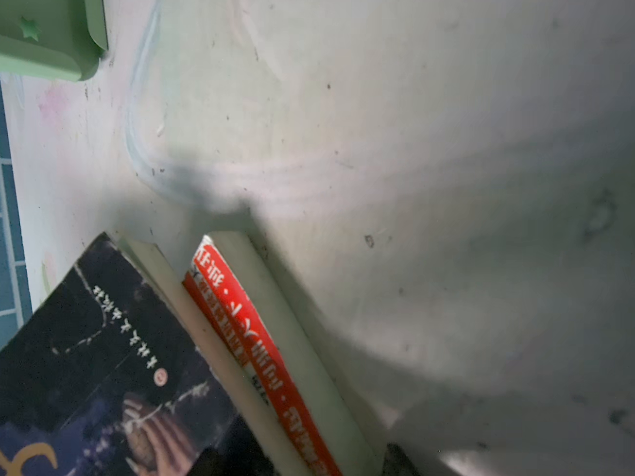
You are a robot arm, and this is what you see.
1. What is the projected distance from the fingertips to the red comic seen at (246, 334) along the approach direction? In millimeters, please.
19 millimeters.
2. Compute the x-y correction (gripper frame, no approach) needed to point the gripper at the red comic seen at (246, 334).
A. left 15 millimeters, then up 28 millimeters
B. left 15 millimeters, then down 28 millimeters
A
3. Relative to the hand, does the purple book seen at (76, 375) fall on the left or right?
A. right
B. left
B
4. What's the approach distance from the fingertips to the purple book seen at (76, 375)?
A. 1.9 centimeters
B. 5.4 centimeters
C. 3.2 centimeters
A
